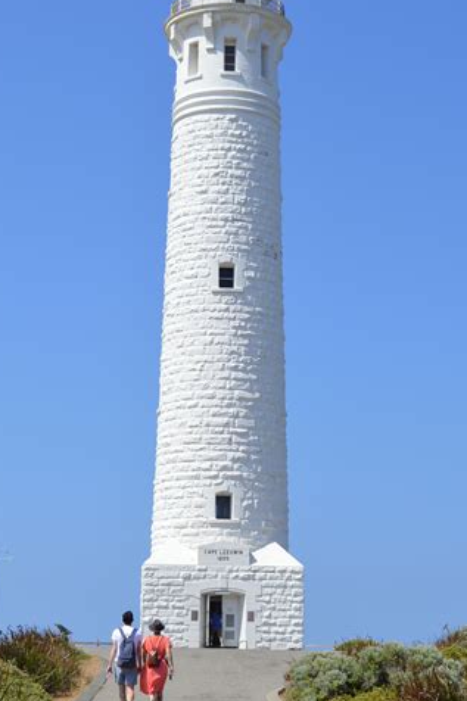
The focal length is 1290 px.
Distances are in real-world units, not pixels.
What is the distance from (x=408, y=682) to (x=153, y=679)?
412 centimetres

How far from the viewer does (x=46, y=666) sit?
22448 millimetres

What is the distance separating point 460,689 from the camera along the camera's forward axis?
16920mm

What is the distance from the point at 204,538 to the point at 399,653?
44.4 feet

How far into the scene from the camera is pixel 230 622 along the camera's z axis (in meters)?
34.6

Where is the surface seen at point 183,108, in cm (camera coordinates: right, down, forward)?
(-147, -709, 3749)

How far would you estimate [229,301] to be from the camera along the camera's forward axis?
1394 inches

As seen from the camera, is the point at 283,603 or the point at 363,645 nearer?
the point at 363,645

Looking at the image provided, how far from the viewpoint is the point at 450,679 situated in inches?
680

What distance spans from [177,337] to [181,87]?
769cm

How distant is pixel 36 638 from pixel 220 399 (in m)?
11.4

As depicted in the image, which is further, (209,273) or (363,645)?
(209,273)

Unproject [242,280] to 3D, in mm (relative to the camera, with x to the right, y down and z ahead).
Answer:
(243, -1937, 35553)

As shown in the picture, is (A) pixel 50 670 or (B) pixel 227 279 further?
(B) pixel 227 279

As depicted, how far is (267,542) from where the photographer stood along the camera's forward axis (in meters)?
35.0

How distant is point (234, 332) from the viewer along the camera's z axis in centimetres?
3525

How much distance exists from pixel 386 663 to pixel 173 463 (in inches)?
573

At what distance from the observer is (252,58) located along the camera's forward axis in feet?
123

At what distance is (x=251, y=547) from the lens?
114ft

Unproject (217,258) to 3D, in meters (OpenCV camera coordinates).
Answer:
(-0.45, -2.55, 35.60)

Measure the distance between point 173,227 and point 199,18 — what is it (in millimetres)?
6313
